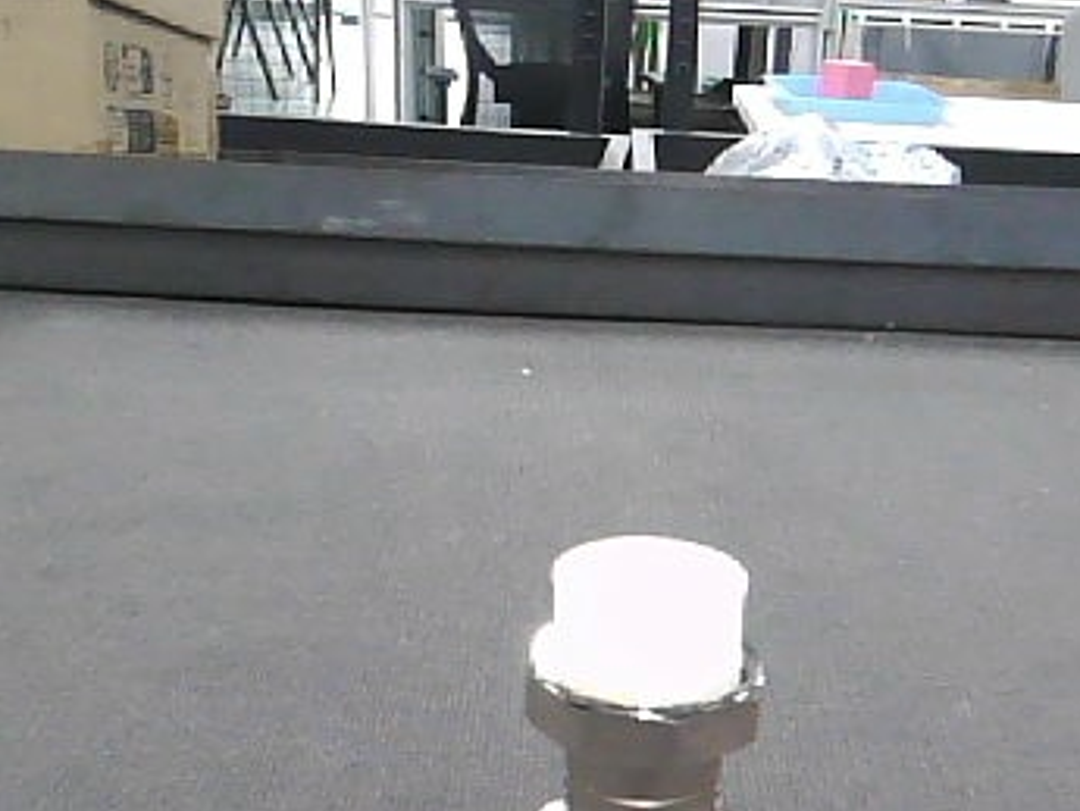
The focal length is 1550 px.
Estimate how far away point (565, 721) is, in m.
0.308
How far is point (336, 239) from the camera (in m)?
0.910
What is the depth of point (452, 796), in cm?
43.2
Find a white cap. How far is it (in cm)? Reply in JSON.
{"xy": [643, 634], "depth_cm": 30.8}
